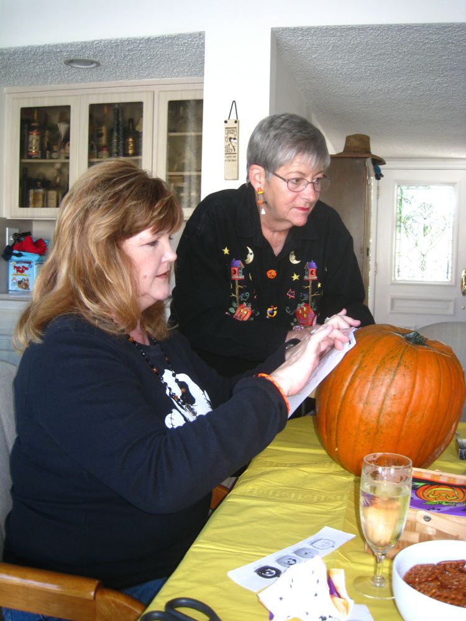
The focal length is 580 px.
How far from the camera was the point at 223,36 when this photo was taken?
2.71 metres

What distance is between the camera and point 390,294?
19.5ft

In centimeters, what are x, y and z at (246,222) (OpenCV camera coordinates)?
(4, -25, 168)

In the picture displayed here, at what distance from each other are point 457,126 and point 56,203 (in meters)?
3.02

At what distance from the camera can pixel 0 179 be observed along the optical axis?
3.71 meters

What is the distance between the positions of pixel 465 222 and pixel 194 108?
338 centimetres

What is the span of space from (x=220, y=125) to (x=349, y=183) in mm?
1207

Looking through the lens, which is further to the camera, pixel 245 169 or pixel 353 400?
pixel 245 169

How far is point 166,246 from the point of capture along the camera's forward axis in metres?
1.08

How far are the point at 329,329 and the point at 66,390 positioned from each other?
52cm

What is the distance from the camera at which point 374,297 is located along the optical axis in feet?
19.7

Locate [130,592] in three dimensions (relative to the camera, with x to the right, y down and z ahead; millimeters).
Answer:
(-168, 461, 952)

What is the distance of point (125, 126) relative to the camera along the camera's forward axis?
357 cm

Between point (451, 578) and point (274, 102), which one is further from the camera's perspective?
point (274, 102)

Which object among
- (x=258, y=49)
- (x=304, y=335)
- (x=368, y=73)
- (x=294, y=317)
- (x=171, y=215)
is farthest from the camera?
(x=368, y=73)

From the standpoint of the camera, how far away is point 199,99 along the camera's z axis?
11.2 ft

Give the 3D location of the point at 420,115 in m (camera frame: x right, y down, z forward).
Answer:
(1.34, -1.39, 4.15)

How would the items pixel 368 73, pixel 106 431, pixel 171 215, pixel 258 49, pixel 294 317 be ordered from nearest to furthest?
pixel 106 431 < pixel 171 215 < pixel 294 317 < pixel 258 49 < pixel 368 73

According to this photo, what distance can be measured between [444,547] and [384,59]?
287 cm

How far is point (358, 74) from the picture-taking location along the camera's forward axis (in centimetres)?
326

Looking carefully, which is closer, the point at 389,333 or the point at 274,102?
the point at 389,333

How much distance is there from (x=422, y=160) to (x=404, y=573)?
227 inches

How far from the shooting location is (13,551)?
0.98m
